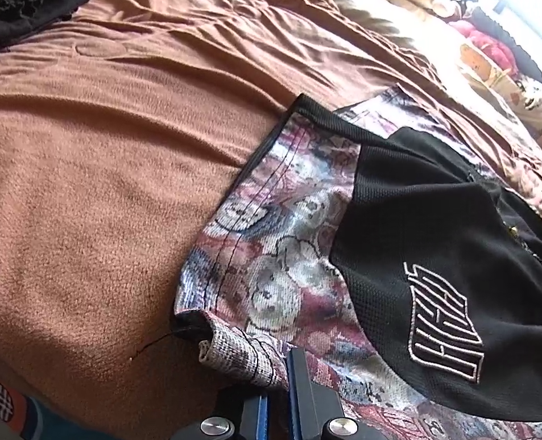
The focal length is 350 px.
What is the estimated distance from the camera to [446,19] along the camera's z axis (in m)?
1.373

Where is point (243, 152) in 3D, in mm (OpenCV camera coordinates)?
(-20, -49, 249)

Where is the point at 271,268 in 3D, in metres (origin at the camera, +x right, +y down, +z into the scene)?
(0.000, 0.023, 0.167)

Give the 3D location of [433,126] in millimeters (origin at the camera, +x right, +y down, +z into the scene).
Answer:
(270, -165, 532)

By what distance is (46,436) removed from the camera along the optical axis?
20.8 centimetres

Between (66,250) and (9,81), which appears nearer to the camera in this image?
(66,250)

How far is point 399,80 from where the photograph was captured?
23.03 inches

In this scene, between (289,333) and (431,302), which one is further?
(431,302)

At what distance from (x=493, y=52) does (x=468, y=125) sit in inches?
50.08

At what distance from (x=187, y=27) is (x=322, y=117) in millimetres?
264

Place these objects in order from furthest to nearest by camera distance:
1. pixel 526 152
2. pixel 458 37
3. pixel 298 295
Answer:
pixel 458 37, pixel 526 152, pixel 298 295

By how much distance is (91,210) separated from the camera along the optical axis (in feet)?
0.515

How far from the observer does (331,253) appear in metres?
0.196

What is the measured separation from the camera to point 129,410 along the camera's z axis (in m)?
0.107

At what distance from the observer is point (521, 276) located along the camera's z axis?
264mm

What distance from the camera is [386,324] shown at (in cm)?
17.5

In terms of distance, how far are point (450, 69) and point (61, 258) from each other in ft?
4.473

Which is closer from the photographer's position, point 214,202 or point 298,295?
point 298,295

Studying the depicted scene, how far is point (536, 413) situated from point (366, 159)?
9.77 inches

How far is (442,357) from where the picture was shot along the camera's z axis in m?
0.180

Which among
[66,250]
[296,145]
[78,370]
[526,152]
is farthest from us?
[526,152]

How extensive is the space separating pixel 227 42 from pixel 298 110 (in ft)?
0.664

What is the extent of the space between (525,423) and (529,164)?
2.705ft
